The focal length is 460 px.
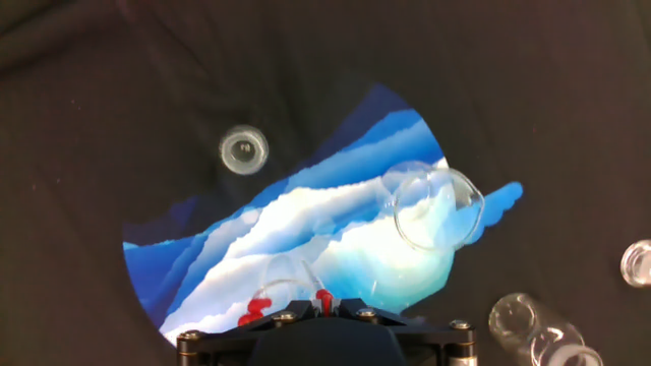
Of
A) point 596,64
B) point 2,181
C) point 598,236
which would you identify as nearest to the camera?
point 2,181

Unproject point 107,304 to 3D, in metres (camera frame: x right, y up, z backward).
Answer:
(-0.232, -0.120, -0.483)

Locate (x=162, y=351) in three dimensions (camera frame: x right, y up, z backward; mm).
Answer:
(-181, -175, -500)

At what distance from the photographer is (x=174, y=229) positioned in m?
0.480

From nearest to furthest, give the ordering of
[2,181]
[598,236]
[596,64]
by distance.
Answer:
[2,181] → [596,64] → [598,236]

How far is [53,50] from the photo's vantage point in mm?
430

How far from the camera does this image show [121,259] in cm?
47.7

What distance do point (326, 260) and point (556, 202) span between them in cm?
27.8

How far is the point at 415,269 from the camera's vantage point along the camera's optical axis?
52.6 centimetres

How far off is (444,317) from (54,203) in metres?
0.438

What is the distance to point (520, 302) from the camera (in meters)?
0.552

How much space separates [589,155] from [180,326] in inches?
19.62

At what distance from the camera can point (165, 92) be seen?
0.455 meters

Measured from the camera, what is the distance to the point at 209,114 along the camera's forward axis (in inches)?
18.31

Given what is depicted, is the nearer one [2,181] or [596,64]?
[2,181]

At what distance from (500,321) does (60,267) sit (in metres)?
0.493

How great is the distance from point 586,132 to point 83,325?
59.0cm

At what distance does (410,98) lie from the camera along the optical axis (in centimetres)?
49.2

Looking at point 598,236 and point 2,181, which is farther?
point 598,236

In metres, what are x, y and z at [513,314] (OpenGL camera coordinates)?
(0.220, -0.150, -0.553)

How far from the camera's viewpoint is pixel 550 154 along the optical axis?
52.6 cm

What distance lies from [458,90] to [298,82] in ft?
0.569

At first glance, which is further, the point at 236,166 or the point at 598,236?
the point at 598,236
